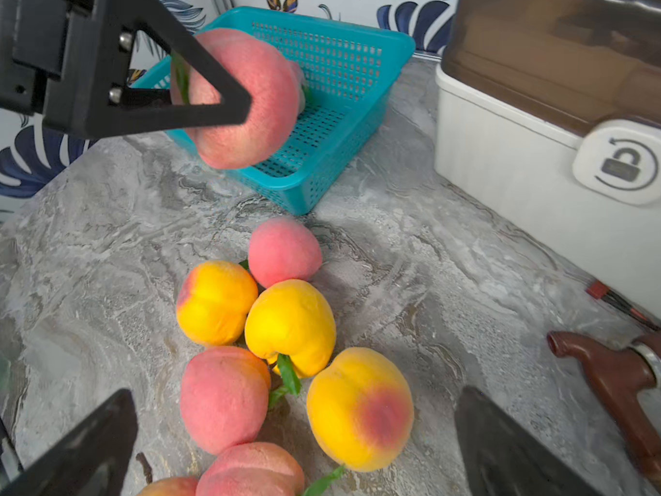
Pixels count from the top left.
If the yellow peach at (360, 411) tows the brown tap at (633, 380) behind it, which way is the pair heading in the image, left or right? Left.
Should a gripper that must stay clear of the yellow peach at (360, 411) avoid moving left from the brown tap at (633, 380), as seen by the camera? Yes.
